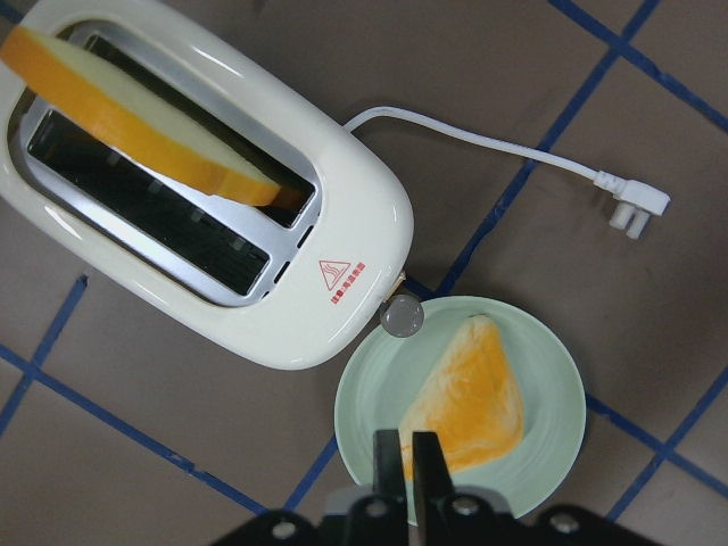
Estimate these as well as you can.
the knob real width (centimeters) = 2.4
